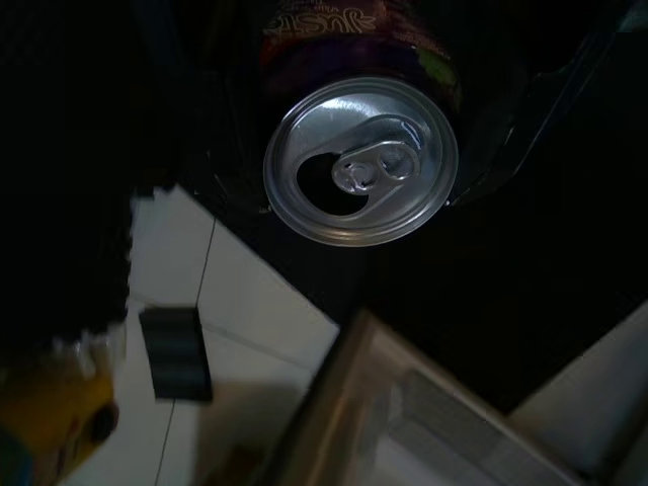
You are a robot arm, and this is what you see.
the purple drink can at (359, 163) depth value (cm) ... 8.0
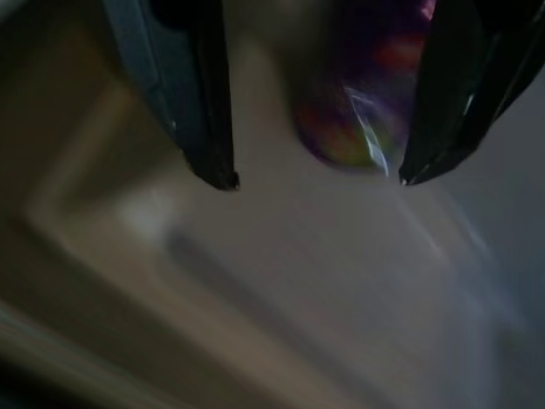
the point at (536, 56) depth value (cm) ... 7.1
